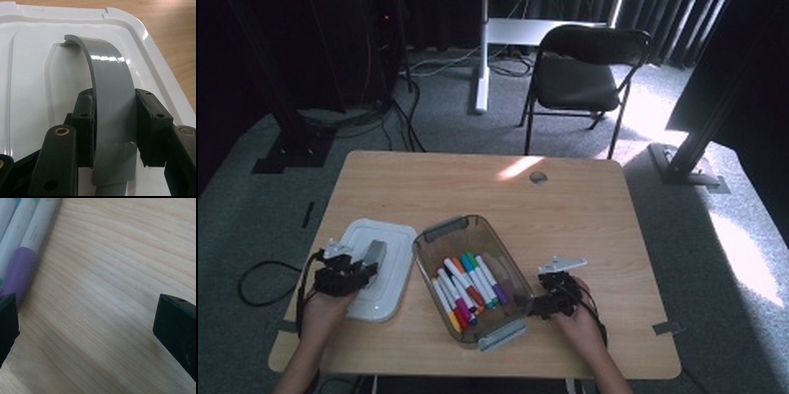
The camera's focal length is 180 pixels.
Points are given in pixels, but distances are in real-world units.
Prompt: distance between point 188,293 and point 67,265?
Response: 3.4 inches.

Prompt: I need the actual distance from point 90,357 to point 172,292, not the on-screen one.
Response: 2.7 inches.

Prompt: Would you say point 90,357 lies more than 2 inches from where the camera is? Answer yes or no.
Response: Yes.

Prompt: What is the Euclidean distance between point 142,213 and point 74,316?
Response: 4.3 inches.

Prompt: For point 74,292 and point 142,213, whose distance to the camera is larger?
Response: Point 142,213.

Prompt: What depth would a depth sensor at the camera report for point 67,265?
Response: 5.5 inches.

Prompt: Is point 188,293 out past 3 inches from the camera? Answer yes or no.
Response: Yes.

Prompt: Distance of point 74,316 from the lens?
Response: 4.8 inches.

